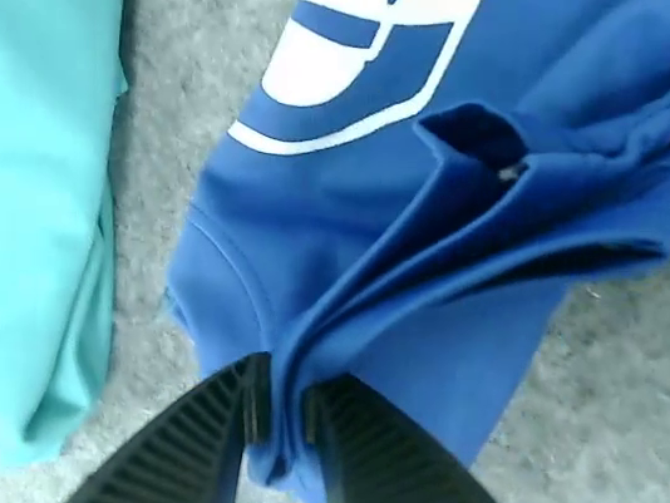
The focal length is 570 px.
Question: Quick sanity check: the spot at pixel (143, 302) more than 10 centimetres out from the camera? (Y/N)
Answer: Y.

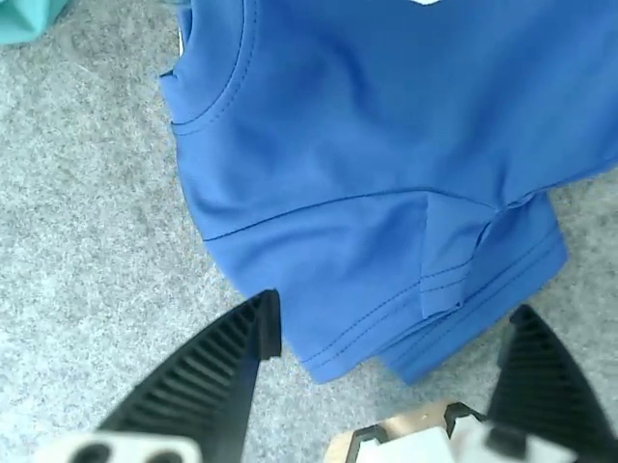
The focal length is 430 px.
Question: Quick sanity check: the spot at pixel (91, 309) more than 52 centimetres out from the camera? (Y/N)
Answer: N.

